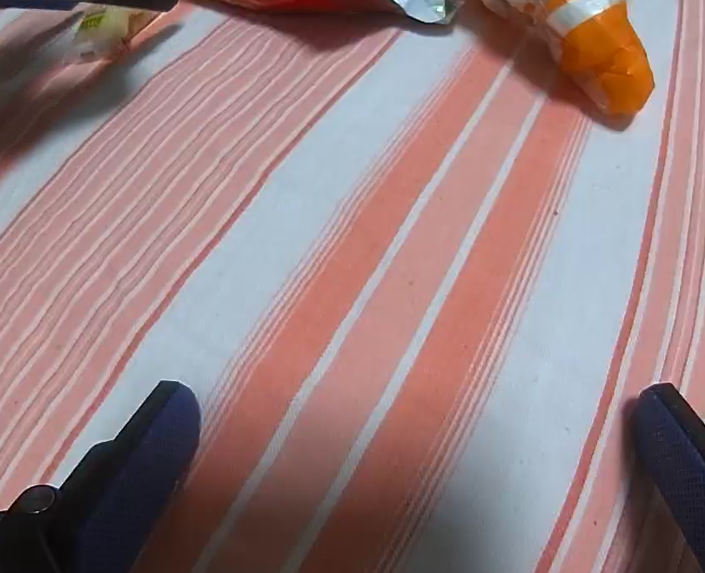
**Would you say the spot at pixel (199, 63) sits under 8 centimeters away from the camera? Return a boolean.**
false

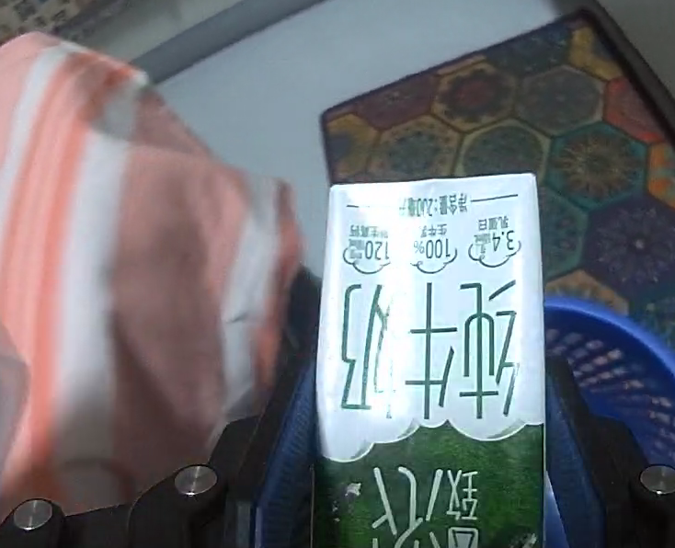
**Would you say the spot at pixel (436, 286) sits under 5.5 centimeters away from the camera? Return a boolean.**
false

